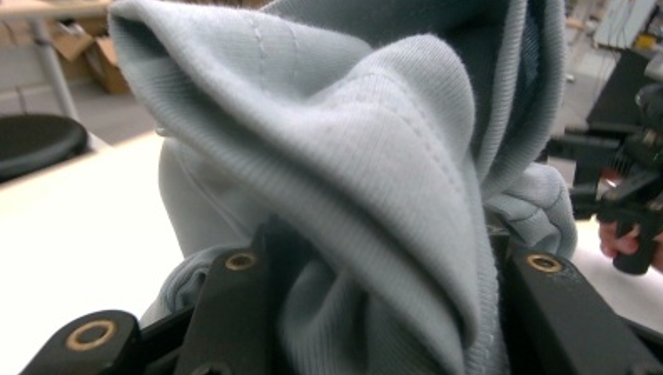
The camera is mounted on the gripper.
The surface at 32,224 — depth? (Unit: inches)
approx. 12.0 inches
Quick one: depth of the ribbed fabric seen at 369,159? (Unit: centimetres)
approx. 5.8 centimetres
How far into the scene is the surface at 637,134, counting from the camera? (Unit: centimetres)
approx. 27.1 centimetres
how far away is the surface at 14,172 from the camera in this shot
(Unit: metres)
approx. 0.752 metres
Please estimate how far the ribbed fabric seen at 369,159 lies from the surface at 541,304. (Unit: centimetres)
approx. 4.0 centimetres
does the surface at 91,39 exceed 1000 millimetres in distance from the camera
yep
